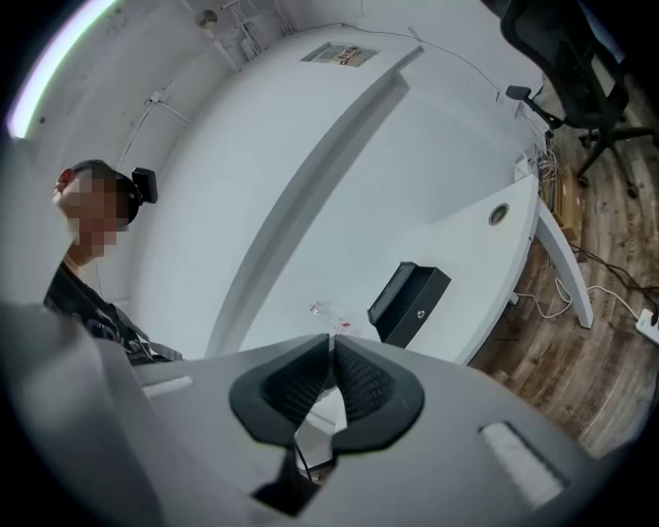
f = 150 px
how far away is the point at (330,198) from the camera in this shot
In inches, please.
approx. 32.6 in
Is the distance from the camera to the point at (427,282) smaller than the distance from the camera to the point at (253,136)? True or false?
true
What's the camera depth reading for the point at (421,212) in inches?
approx. 29.4 in
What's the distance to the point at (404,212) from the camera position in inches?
approx. 30.0 in
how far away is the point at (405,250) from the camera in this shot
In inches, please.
approx. 30.0 in
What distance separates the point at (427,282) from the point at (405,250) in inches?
approx. 18.2 in
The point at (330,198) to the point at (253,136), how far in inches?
approx. 24.9 in
